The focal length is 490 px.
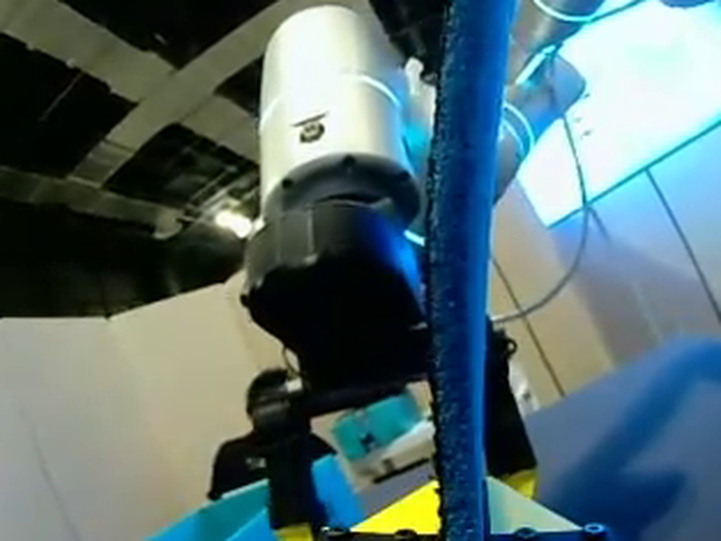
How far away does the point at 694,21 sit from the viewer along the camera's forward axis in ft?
3.672

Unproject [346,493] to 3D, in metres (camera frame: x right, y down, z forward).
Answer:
(-0.032, 0.327, 0.670)

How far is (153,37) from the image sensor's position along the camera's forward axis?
3660 millimetres

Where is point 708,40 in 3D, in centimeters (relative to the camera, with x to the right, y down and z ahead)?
(103.3, -75.7, 111.1)

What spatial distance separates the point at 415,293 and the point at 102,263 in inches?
243.83

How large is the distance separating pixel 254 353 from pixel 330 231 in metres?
2.768

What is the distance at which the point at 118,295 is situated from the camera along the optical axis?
5.451 meters

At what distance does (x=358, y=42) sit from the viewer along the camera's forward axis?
1.040 ft

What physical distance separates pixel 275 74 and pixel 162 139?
16.786ft

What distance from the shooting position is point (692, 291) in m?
1.730

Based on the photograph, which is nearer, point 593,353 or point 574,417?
point 574,417

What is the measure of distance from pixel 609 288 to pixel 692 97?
0.936 metres

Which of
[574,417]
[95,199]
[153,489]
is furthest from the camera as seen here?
[95,199]

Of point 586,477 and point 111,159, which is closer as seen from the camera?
point 586,477

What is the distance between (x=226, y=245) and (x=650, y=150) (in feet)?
20.624

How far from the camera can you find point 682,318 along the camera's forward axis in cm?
174.6

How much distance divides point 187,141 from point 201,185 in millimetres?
886

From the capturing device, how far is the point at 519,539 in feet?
0.244

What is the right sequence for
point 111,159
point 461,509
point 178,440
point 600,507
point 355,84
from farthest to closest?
1. point 111,159
2. point 178,440
3. point 600,507
4. point 355,84
5. point 461,509

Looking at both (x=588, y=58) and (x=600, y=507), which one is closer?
(x=600, y=507)

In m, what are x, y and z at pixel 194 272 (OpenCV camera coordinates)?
(-2.313, 0.012, 6.494)

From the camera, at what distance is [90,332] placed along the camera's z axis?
223.9cm

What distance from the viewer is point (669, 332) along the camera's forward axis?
5.815 feet
